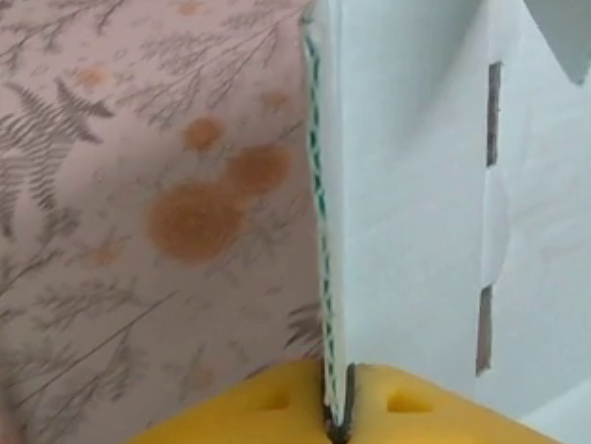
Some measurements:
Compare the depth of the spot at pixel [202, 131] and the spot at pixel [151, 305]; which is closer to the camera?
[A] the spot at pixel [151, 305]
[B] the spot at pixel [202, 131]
A
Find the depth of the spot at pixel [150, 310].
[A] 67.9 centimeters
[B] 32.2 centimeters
B
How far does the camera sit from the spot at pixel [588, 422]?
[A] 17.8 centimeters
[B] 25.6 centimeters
A
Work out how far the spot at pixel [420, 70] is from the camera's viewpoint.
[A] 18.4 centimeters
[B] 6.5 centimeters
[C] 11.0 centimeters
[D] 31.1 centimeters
C
